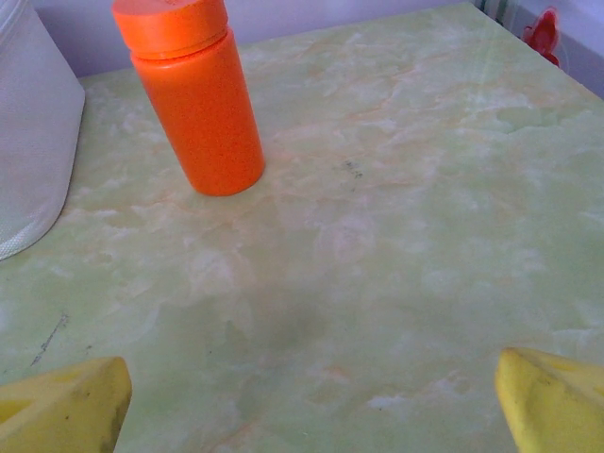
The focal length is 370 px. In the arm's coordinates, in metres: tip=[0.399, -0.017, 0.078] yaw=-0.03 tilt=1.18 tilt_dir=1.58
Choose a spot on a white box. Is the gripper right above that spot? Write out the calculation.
White box: at (28, 142)
Going straight down, the gripper lands at: (330, 436)
Error right in the image ≈ -0.173 m
Error up in the image ≈ 0.156 m
Image right, in the arm's axes = (cos(yaw), sin(yaw)) = (cos(-0.03), sin(-0.03)) = (1.000, -0.030)
Image up, in the arm's axes = (-sin(yaw), cos(yaw)) = (0.030, 1.000)
Move = error right × image right + error up × image up = -0.173 × (1.000, -0.030) + 0.156 × (0.030, 1.000) = (-0.168, 0.161) m
Goal = tip + move = (0.399, -0.017) + (-0.168, 0.161) = (0.231, 0.144) m
Distance to move = √((-0.168)² + 0.161²) = 0.233 m
Lined up (within 0.02 m)? 0.233 ≥ 0.02, so no
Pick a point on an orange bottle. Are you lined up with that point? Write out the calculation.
Orange bottle: at (193, 99)
Going straight down, the gripper lands at: (330, 436)
Error right in the image ≈ -0.055 m
Error up in the image ≈ 0.135 m
Image right, in the arm's axes = (cos(yaw), sin(yaw)) = (cos(-0.03), sin(-0.03)) = (1.000, -0.030)
Image up, in the arm's axes = (-sin(yaw), cos(yaw)) = (0.030, 1.000)
Move = error right × image right + error up × image up = -0.055 × (1.000, -0.030) + 0.135 × (0.030, 1.000) = (-0.051, 0.137) m
Goal = tip + move = (0.399, -0.017) + (-0.051, 0.137) = (0.348, 0.120) m
Distance to move = √((-0.051)² + 0.137²) = 0.146 m
Lined up (within 0.02 m)? 0.146 ≥ 0.02, so no
